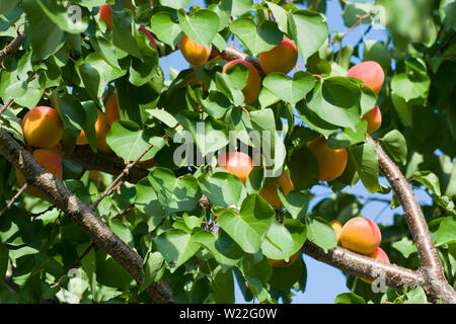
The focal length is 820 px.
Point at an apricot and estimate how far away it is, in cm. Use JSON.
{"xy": [47, 164], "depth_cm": 90.8}
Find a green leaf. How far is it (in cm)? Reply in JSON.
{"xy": [166, 192], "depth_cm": 79.6}
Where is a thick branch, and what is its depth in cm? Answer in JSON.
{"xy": [365, 266], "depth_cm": 95.0}
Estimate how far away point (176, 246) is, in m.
0.760
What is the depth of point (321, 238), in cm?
87.6
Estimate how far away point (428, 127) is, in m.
1.202
